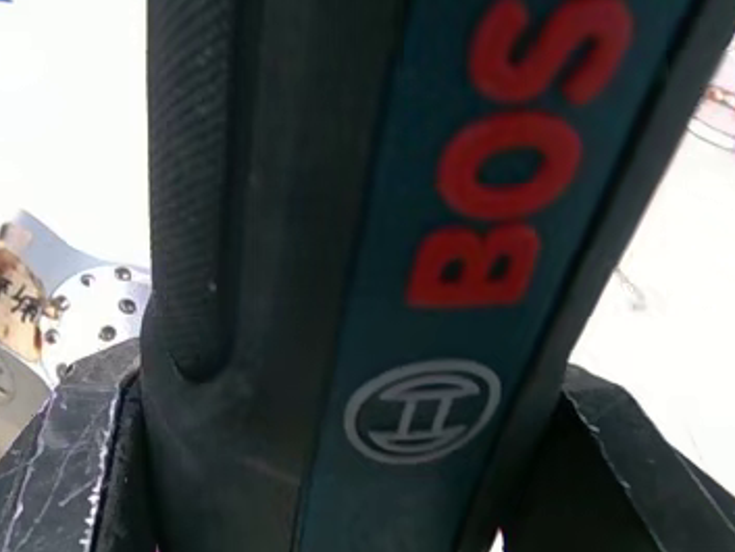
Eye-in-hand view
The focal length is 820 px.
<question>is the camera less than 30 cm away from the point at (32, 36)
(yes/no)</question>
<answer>No.</answer>
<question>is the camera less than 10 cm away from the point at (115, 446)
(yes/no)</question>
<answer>Yes.</answer>
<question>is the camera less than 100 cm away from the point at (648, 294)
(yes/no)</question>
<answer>Yes.</answer>
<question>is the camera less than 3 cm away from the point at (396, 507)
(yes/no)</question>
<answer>No.</answer>
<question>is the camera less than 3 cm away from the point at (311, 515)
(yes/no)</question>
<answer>No.</answer>
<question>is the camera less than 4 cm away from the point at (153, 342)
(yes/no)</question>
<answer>No.</answer>
